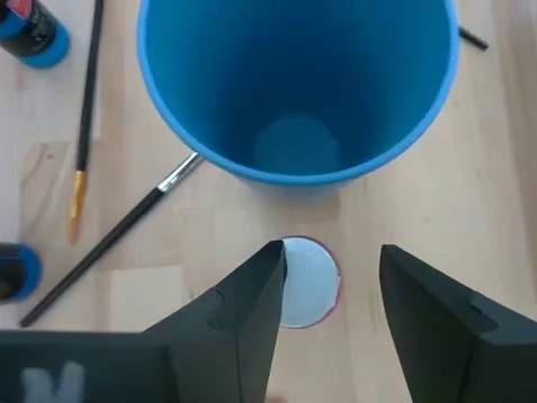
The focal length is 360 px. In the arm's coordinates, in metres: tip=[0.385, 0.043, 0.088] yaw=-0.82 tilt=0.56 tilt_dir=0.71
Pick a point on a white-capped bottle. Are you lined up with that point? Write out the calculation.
White-capped bottle: at (303, 279)
Spot straight below the gripper: (336, 265)
Offset right in the picture ~ -0.010 m
Offset up in the picture ~ -0.004 m
Picture right, in the arm's axes = (cos(yaw), sin(yaw)) = (cos(-0.82), sin(-0.82)) = (0.682, -0.731)
Picture up, in the arm's axes = (-sin(yaw), cos(yaw)) = (0.731, 0.682)
Move = offset right * picture right + offset up * picture up = -0.010 * (0.682, -0.731) + (-0.004) * (0.731, 0.682) = (-0.010, 0.005) m
New position = tip + move = (0.385, 0.043) + (-0.010, 0.005) = (0.375, 0.048) m
Length of the move = sqrt((-0.010)**2 + 0.005**2) = 0.011 m
Lined up (within 0.02 m)? 0.011 < 0.02, so yes
